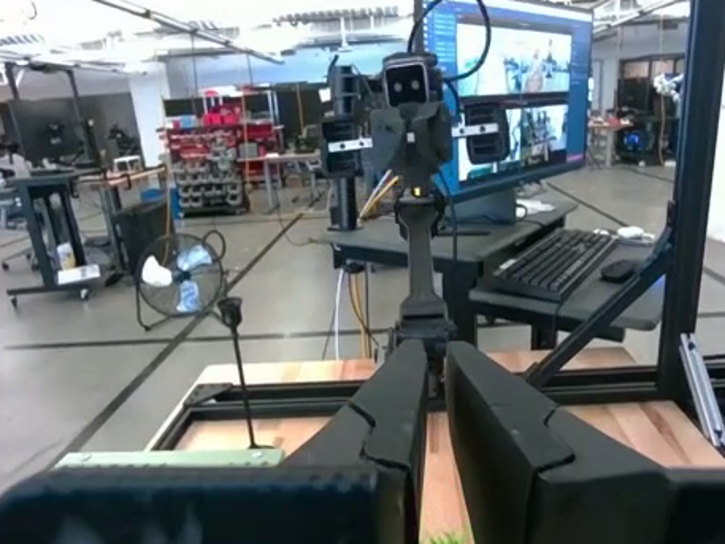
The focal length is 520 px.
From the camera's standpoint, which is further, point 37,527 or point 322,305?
point 322,305

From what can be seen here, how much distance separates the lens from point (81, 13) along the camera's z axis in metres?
5.066

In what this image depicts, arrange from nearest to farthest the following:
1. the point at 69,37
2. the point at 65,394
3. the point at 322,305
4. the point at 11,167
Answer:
the point at 65,394
the point at 322,305
the point at 11,167
the point at 69,37

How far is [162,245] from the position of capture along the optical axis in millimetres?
3564

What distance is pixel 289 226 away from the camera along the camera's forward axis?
18.664 ft

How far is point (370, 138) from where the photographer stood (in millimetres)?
524

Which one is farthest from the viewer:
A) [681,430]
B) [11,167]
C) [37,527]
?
[11,167]

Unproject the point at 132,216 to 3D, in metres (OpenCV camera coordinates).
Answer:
(-1.789, -0.434, 4.103)

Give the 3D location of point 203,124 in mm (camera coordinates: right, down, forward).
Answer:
(-1672, -1565, 5536)

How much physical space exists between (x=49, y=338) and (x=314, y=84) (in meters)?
3.624

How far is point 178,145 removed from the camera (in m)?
5.491

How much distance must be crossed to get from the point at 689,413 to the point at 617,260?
0.466m

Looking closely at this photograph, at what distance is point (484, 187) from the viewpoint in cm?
111.0

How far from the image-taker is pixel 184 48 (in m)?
5.358

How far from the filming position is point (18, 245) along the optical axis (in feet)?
17.319

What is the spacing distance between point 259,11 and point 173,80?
1137 mm

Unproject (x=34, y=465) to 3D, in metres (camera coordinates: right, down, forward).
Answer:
(-1.317, 0.778, 2.119)

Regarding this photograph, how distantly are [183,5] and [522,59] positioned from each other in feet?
16.503

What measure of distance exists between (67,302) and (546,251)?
12.610ft

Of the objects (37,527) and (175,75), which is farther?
(175,75)

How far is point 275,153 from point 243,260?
1.761 m

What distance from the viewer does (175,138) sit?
5464mm

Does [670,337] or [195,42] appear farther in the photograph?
[195,42]
